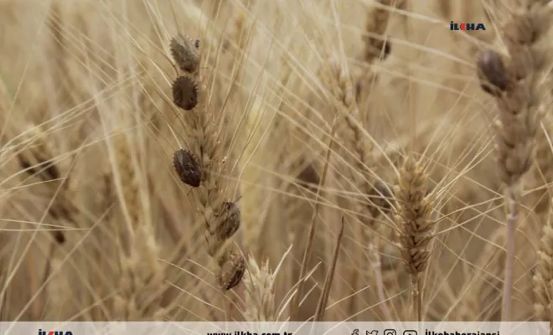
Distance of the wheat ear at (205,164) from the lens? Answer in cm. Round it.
around 19 centimetres
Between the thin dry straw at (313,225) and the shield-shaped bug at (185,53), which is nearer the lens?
the shield-shaped bug
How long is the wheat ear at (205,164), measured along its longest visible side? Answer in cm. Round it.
around 7 centimetres
